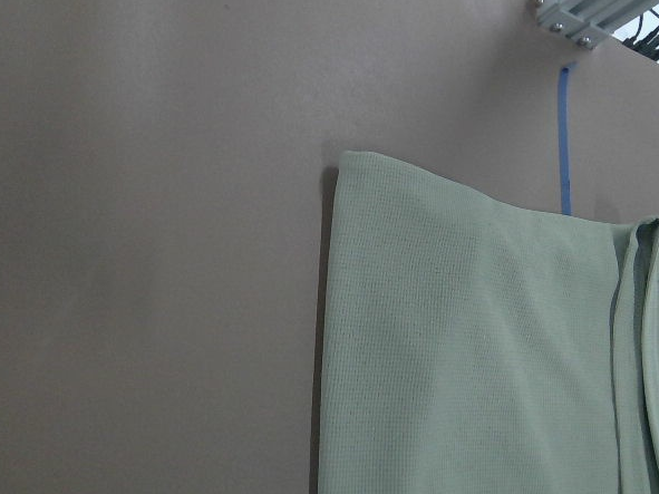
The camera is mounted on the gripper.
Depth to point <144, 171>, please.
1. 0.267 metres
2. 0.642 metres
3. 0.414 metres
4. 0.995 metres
1. 0.267 metres
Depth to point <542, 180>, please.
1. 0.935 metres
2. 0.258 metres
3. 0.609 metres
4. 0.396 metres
4. 0.396 metres
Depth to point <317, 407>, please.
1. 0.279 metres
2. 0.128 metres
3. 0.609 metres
1. 0.279 metres
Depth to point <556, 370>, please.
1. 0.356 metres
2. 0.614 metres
1. 0.356 metres
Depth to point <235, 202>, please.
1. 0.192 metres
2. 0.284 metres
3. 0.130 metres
2. 0.284 metres
